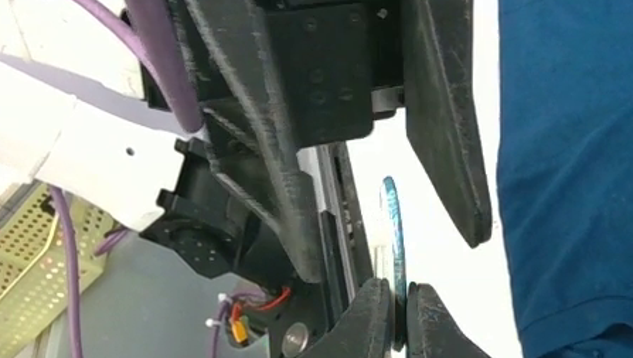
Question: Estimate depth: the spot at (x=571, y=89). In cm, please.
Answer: Around 41.9 cm.

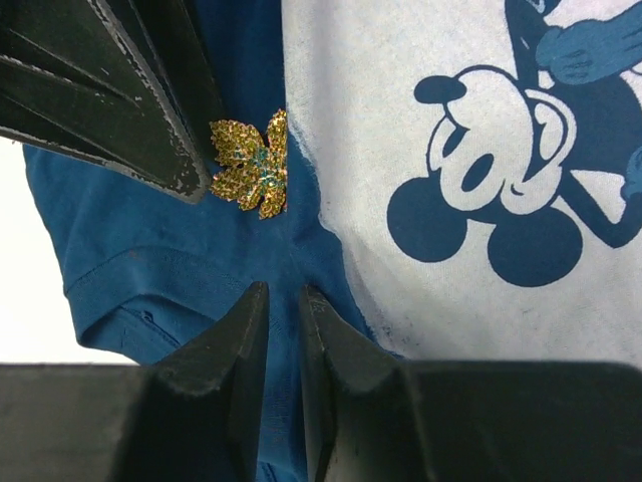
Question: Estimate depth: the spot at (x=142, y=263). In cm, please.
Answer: Around 19.5 cm.

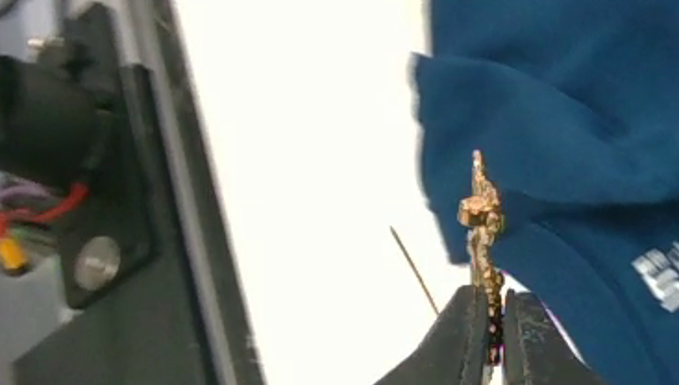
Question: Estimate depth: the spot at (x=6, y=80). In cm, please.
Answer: Around 46.1 cm.

